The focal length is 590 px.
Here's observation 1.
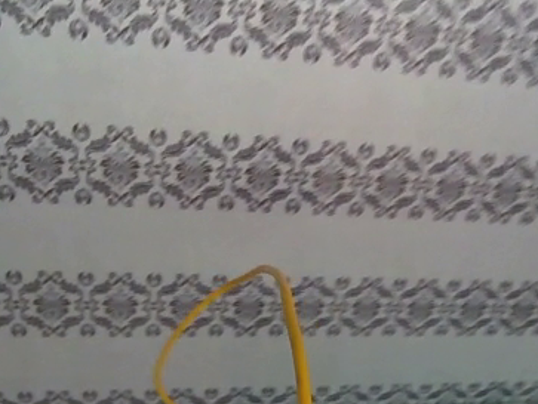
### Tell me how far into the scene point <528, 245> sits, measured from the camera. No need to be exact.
23 inches or so.

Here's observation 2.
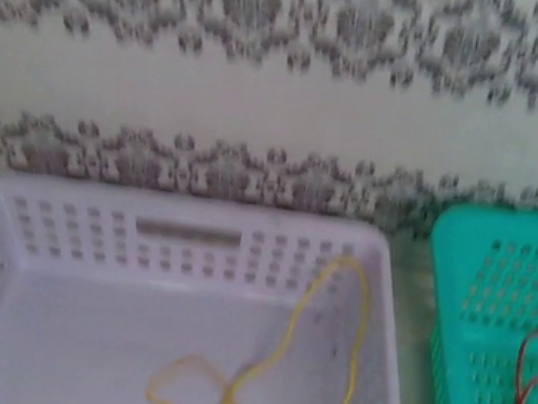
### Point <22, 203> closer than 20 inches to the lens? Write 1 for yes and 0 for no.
1

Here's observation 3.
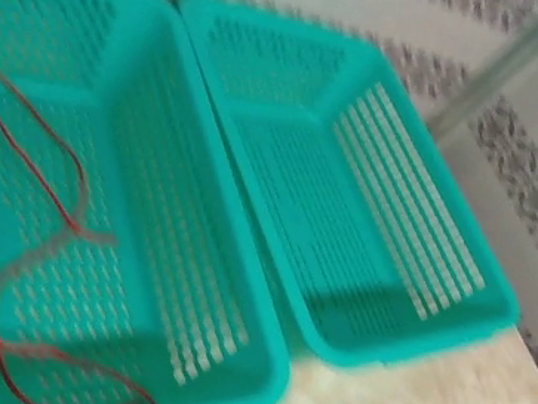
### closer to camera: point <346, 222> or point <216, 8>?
Point <216, 8> is nearer the lens.

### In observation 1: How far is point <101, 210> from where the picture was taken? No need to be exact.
Roughly 20 inches.

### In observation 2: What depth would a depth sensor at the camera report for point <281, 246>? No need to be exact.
About 15 inches from the camera.

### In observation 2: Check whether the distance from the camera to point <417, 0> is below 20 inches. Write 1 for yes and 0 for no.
1

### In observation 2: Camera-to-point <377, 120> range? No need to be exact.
Looks like 14 inches.

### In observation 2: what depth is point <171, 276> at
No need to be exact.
Roughly 16 inches.

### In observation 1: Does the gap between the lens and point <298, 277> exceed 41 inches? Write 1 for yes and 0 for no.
0

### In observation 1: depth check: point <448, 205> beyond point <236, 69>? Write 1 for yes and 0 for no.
1

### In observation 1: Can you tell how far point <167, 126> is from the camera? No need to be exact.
It's roughly 19 inches from the lens.

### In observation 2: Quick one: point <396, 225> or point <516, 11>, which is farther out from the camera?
Point <396, 225>, it's more distant.

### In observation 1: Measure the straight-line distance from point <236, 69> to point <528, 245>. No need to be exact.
I'd say 13 inches.

